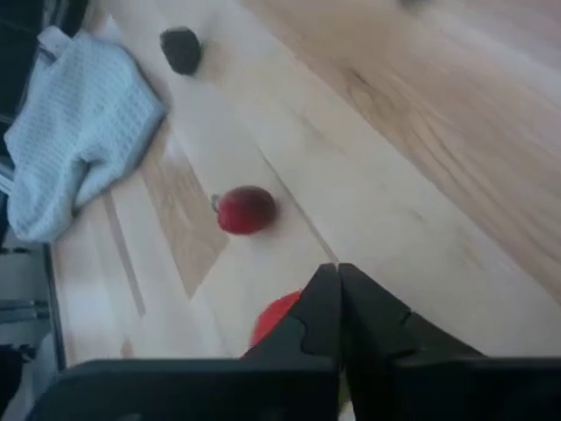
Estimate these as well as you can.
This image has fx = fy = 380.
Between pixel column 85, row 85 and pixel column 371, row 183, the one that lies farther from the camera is pixel column 85, row 85.
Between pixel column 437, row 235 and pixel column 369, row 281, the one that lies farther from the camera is pixel column 437, row 235.
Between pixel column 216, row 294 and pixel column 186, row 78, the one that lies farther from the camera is pixel column 186, row 78.
